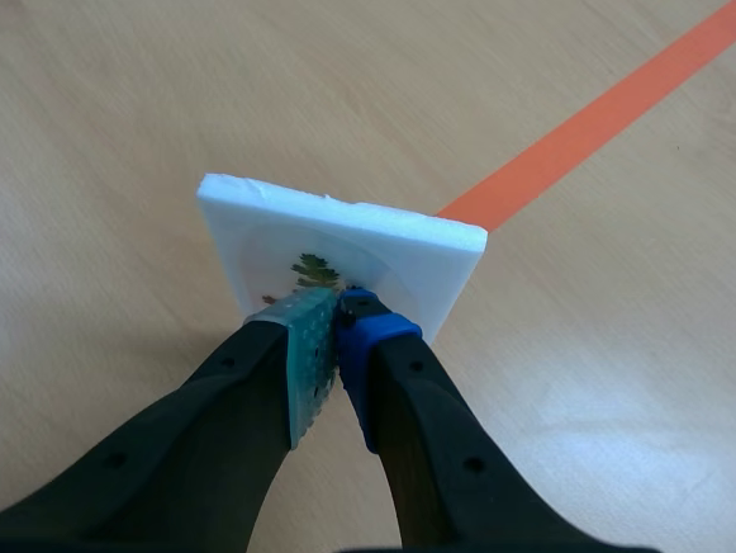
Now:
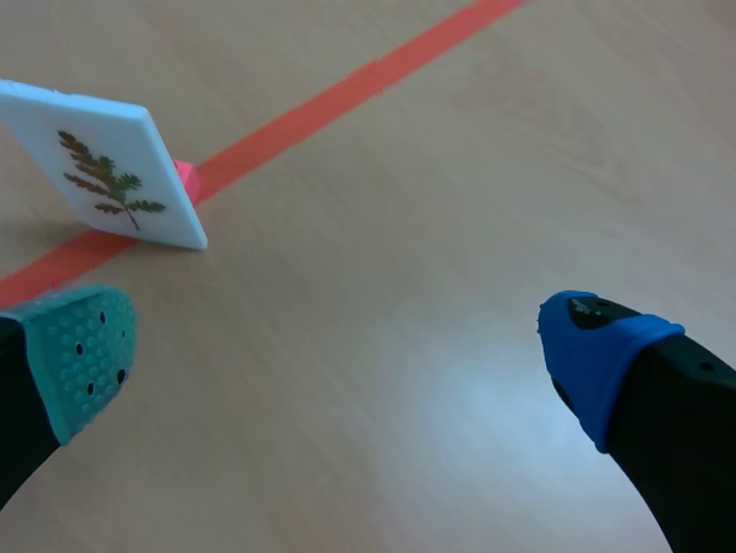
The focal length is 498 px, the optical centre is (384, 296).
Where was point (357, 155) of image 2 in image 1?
[587, 235]
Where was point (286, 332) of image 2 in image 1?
hidden
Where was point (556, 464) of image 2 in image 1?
out of view
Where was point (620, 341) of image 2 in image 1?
on the gripper
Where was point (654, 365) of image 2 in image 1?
on the gripper
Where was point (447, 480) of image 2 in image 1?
out of view
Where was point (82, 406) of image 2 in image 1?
on the gripper
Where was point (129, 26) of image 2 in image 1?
[278, 62]
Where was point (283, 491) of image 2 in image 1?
out of view
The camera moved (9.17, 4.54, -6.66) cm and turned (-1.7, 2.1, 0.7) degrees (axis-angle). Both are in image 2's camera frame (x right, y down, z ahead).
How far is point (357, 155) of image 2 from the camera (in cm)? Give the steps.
Same point in image 1: (587, 235)
Lens distortion: small
Without the rotation = (587, 235) rotated by (1.7, -2.1, -0.7) degrees = (566, 219)
Parallax in x = 566 − 357 = 209 px
Pixels from centre = 566 − 384 = 182 px
Depth = (focal length × move right − pixels from centre × move ahead) / parallax = (498 × 9.17 − 182 × (-6.66)) / 209 = (4566.66 − (-1212.12)) / 209 = 5778.78 / 209 = 27.6 cm
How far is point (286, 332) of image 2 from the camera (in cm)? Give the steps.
Same point in image 1: hidden, so can't triangulate
Depth by eye ≈ 23.6 cm
